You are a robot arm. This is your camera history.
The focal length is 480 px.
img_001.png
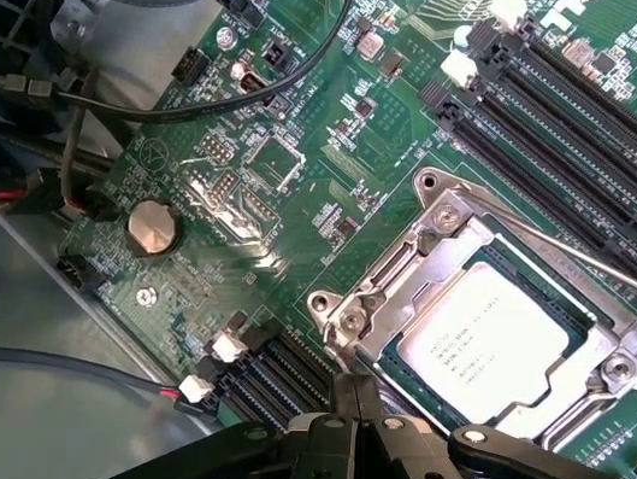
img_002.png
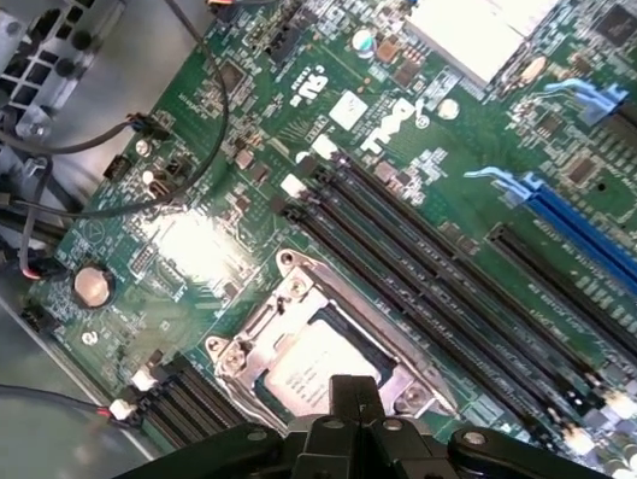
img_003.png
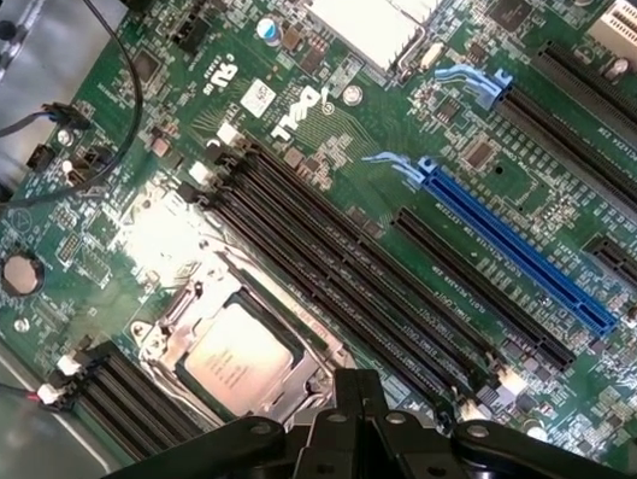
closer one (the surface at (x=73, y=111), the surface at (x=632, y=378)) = surface at (x=632, y=378)
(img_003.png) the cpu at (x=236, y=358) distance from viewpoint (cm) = 21.2
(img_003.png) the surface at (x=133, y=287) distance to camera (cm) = 23.1
